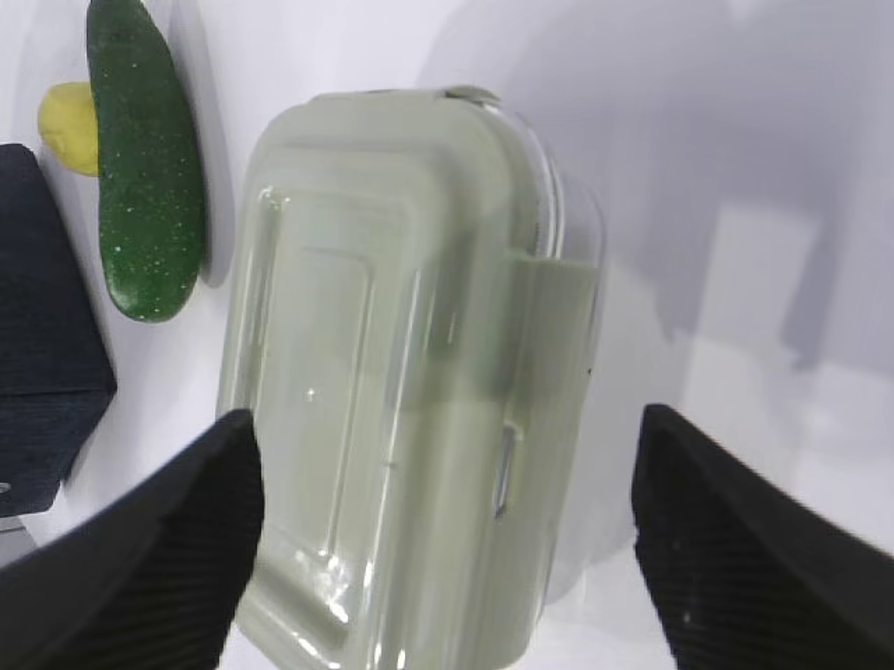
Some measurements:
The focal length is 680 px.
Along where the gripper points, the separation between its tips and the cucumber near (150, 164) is 8 in.
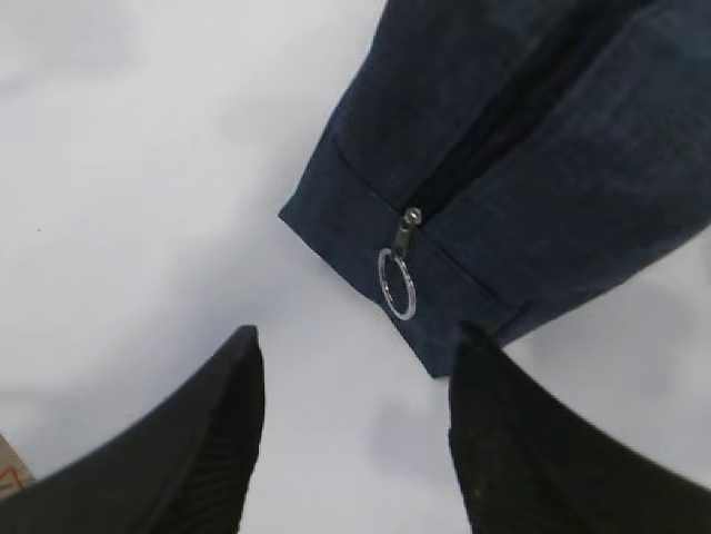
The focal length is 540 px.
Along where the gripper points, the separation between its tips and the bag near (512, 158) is 2 in.
